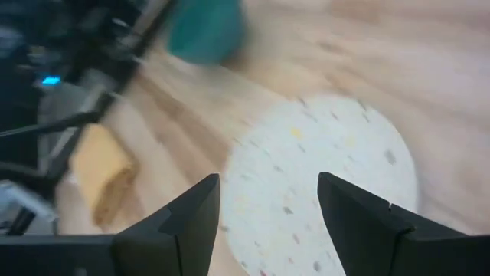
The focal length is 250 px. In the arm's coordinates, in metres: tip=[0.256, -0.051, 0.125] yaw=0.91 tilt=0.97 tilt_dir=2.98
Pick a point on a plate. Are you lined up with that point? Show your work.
Plate: pixel (298, 176)
Going straight down, the gripper lands at: (352, 221)
Gap right in the image ≈ -0.047 m
Gap up in the image ≈ 0.049 m
Image right, in the arm's axes = (cos(yaw), sin(yaw)) = (cos(0.91), sin(0.91)) = (0.614, 0.790)
Image up, in the arm's axes = (-sin(yaw), cos(yaw)) = (-0.790, 0.614)
Move = gap right · image right + gap up · image up = -0.047 · (0.614, 0.790) + 0.049 · (-0.790, 0.614) = (-0.068, -0.007) m
New position = tip + move = (0.256, -0.051) + (-0.068, -0.007) = (0.188, -0.058) m
Length of the move = √((-0.068)² + (-0.007)²) = 0.068 m
Lined up (within 0.02 m)? 0.068 ≥ 0.02, so no
